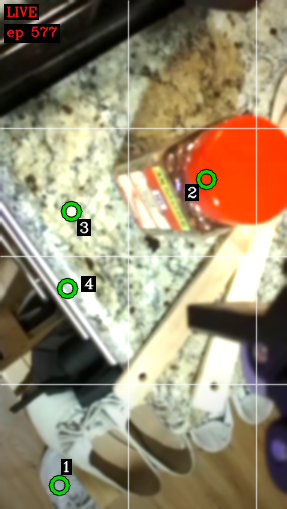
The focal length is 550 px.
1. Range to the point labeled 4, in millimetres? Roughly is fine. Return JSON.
{"result_mm": 407}
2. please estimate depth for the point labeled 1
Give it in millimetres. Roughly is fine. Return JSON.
{"result_mm": 1195}
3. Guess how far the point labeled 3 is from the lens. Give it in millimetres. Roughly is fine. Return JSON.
{"result_mm": 395}
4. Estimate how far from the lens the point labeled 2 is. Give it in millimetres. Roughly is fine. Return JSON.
{"result_mm": 271}
